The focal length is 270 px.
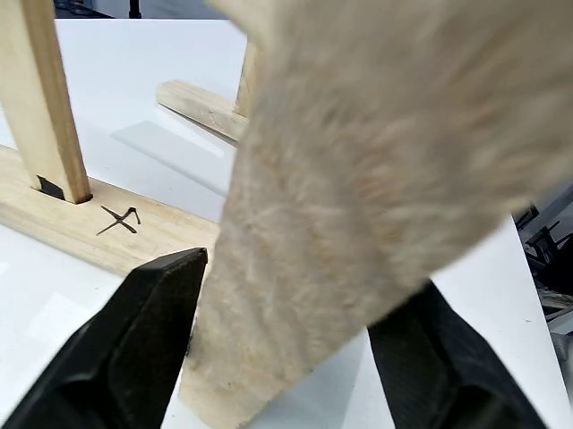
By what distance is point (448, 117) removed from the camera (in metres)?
0.047

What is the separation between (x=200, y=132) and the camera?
0.273 metres

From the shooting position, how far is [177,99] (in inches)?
11.08

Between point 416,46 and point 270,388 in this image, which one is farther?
point 270,388

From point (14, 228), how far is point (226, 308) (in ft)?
0.481

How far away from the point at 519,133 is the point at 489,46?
0.014 m

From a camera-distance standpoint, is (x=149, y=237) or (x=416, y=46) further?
(x=149, y=237)

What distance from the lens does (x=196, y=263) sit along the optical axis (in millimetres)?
78

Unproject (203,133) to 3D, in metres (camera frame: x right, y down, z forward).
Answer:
(-0.083, -0.101, 0.273)

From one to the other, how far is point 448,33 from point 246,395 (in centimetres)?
9.9

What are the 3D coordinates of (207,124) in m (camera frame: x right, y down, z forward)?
(-0.082, -0.114, 0.283)

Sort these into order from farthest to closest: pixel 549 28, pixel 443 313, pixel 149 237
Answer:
pixel 149 237, pixel 443 313, pixel 549 28

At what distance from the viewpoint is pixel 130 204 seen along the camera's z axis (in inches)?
5.58

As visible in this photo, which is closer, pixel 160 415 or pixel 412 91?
pixel 412 91

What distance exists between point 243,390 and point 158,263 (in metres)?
0.047

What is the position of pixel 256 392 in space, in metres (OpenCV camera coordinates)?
(-0.009, 0.048, 0.081)

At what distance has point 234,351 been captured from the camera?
7.7 centimetres

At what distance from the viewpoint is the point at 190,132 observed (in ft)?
0.877

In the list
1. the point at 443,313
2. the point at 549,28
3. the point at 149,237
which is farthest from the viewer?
the point at 149,237

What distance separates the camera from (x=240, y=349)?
0.076m

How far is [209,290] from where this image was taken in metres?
0.073

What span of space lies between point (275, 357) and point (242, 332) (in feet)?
0.037

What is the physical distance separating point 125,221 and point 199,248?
7.5 centimetres
